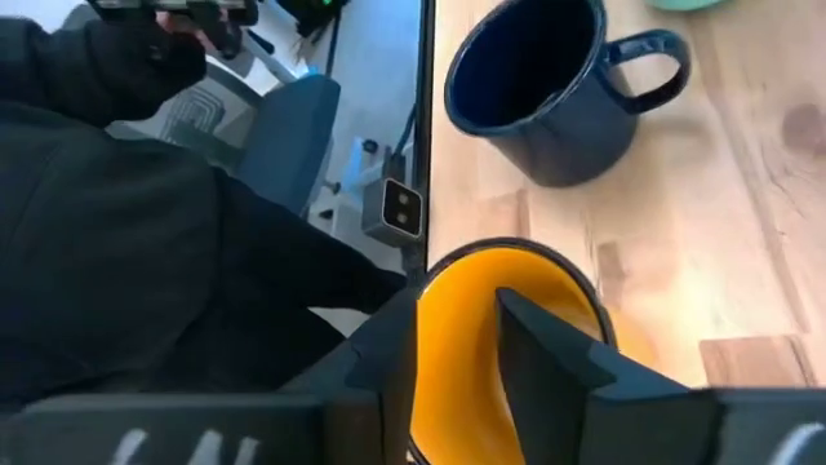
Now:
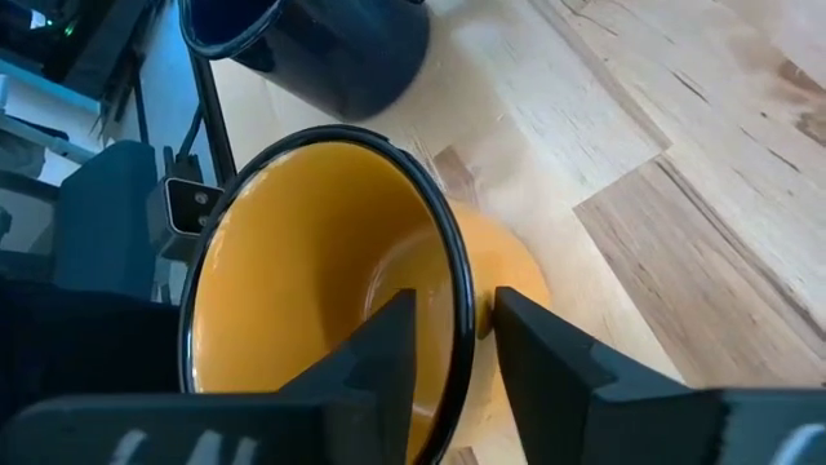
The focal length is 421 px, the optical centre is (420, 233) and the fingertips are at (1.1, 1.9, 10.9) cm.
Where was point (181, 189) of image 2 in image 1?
[392, 189]
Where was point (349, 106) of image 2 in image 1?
[537, 172]
